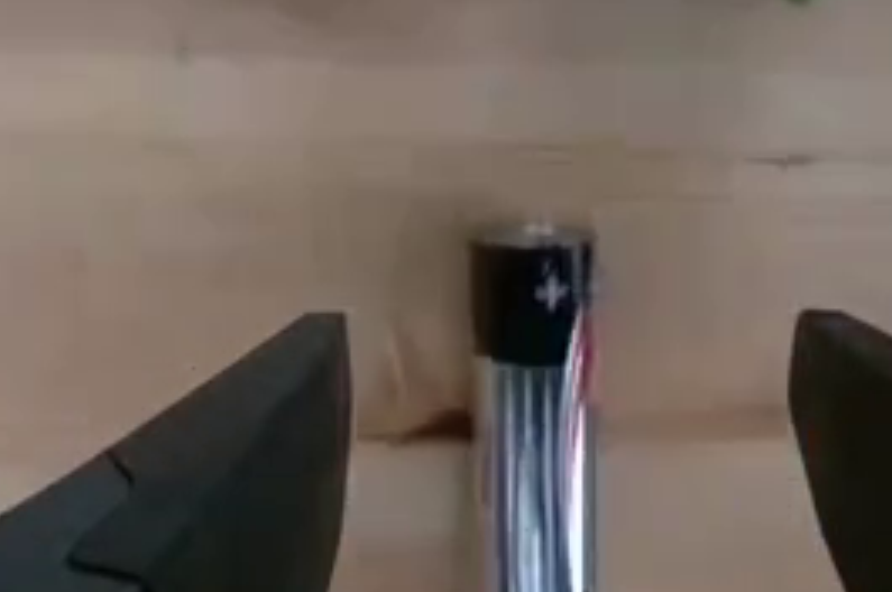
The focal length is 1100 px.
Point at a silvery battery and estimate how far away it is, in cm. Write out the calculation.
Pixel: (536, 435)
Edge pixels: (479, 447), (593, 444)
Size in pixels = sqrt((593 - 479)**2 + (447 - 444)**2) = 114 px
Real size ~ 1.4 cm
Depth = focal length * real size / size in pixels = 1100 * 1.4 / 114 = 13.5 cm
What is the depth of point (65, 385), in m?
0.123
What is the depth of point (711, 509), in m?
0.141
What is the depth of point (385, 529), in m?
0.132
